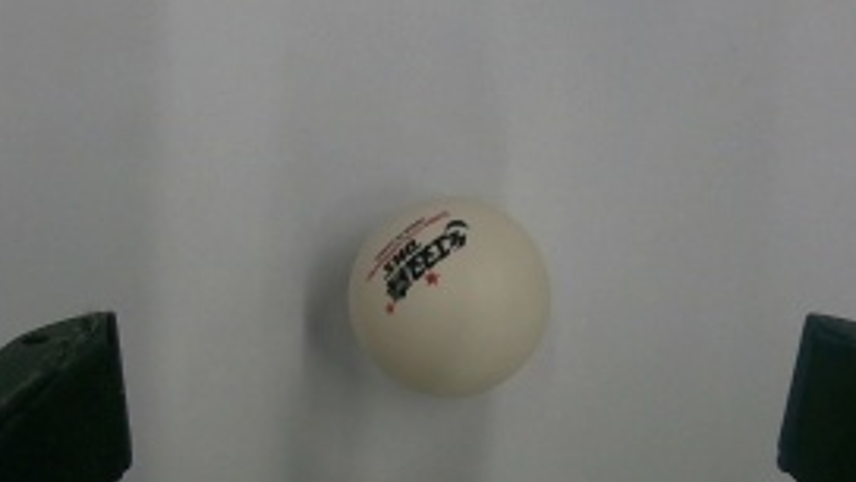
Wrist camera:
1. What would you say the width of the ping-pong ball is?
3.8 centimeters.
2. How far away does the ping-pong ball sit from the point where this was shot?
12.2 centimeters.
